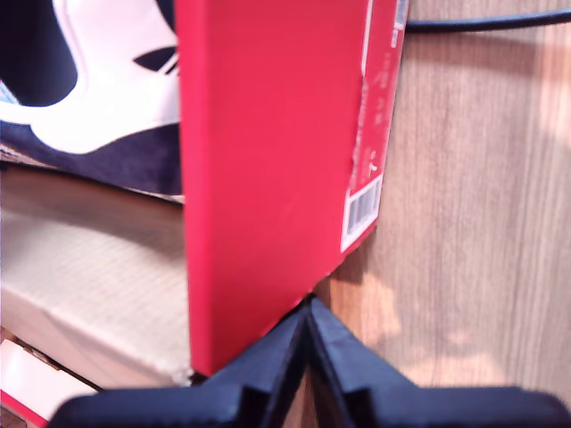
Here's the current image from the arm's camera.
Compute the depth of the shoebox @ (268, 160) in camera coordinates. (in mm)
79 millimeters
Compute the depth of the point at (337, 181) in camera coordinates. (in mm)
115 millimeters
how far the point at (434, 38) from the shoebox @ (268, 160)
(in mm)
107 millimeters
What depth does the camera see the point at (434, 38) at (mm)?
150 millimeters
